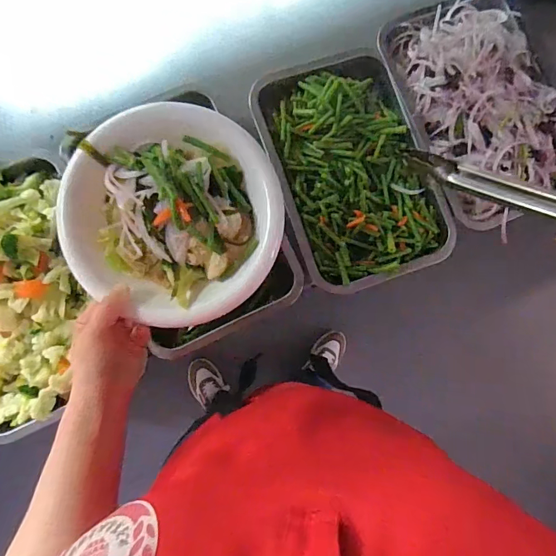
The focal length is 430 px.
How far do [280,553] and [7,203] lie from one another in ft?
1.557

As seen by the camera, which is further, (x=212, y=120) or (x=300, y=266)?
(x=300, y=266)

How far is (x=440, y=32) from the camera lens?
1.882ft

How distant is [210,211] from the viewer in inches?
15.68

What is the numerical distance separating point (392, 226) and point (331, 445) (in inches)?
13.77

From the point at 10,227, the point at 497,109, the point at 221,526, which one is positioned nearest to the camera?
the point at 221,526

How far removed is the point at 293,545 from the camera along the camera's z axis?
0.192 meters

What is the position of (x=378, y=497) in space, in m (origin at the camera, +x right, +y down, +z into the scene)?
(0.049, 0.107, 0.211)

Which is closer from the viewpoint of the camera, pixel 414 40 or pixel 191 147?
pixel 191 147

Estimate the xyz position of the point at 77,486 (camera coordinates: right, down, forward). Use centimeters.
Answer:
(-17.1, 17.8, 36.9)

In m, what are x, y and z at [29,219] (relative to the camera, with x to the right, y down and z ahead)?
(-0.280, -0.066, 0.486)

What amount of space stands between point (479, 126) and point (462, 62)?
85mm

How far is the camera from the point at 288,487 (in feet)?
0.734

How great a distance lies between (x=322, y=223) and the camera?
541 mm

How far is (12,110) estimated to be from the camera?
55.3cm

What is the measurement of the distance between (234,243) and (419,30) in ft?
1.324

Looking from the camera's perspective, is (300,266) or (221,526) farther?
(300,266)

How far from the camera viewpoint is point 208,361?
124.9 cm

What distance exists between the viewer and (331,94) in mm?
537

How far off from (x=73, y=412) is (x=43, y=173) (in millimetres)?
298

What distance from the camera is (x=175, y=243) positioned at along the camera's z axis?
15.70 inches

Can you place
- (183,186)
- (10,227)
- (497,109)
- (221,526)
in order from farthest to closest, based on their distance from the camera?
(497,109), (10,227), (183,186), (221,526)

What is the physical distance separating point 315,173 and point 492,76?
25.6 cm
